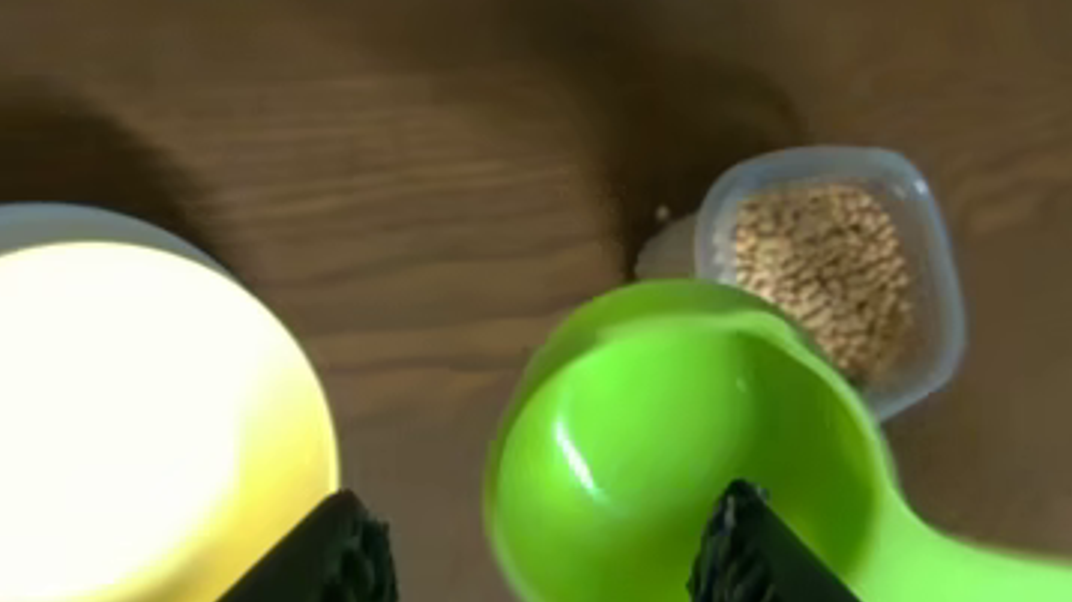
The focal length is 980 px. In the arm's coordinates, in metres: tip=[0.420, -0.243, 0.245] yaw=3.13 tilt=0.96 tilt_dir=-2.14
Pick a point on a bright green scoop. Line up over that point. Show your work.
Bright green scoop: at (681, 393)
Going straight down, the gripper lands at: (71, 531)
Offset right in the image ≈ 0.027 m
Offset up in the image ≈ 0.019 m
Image right, in the arm's axes = (cos(yaw), sin(yaw)) = (cos(3.13), sin(3.13)) = (-1.000, 0.012)
Image up, in the arm's axes = (-sin(yaw), cos(yaw)) = (-0.012, -1.000)
Move = offset right × image right + offset up × image up = 0.027 × (-1.000, 0.012) + 0.019 × (-0.012, -1.000) = (-0.027, -0.019) m
New position = tip + move = (0.420, -0.243) + (-0.027, -0.019) = (0.393, -0.262) m
Length of the move = √((-0.027)² + (-0.019)²) = 0.033 m
Lined up already (within 0.02 m)? 0.033 ≥ 0.02, so no
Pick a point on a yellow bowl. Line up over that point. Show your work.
Yellow bowl: at (61, 450)
Going straight down, the gripper lands at: (71, 531)
Offset right in the image ≈ -0.005 m
Offset up in the image ≈ 0.021 m
Image right, in the arm's axes = (cos(yaw), sin(yaw)) = (cos(3.13), sin(3.13)) = (-1.000, 0.012)
Image up, in the arm's axes = (-sin(yaw), cos(yaw)) = (-0.012, -1.000)
Move = offset right × image right + offset up × image up = -0.005 × (-1.000, 0.012) + 0.021 × (-0.012, -1.000) = (0.005, -0.021) m
New position = tip + move = (0.420, -0.243) + (0.005, -0.021) = (0.425, -0.264) m
Length of the move = √(0.005² + (-0.021)²) = 0.022 m
Lined up already (within 0.02 m)? 0.022 ≥ 0.02, so no
